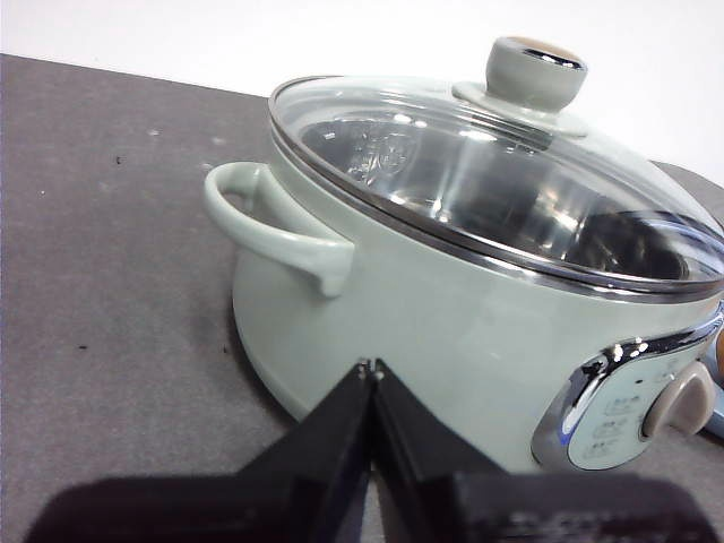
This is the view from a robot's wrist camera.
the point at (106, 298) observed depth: 12.3in
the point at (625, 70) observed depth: 33.7in
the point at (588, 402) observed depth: 8.0in
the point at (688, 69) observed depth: 34.5in
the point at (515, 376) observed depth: 7.6in
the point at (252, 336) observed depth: 9.9in
